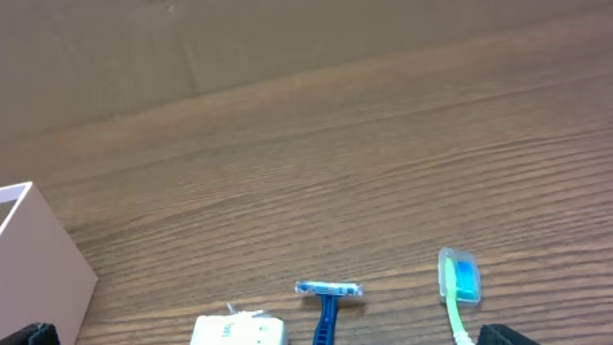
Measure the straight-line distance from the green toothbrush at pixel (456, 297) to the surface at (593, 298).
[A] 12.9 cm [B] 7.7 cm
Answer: [B] 7.7 cm
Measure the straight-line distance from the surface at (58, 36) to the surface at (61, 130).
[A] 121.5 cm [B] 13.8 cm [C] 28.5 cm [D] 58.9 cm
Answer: [B] 13.8 cm
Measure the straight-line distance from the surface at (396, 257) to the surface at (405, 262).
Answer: 0.8 cm
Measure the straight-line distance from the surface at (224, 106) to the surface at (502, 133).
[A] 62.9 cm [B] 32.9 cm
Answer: [B] 32.9 cm
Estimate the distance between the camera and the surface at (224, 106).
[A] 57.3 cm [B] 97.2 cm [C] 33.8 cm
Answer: [A] 57.3 cm
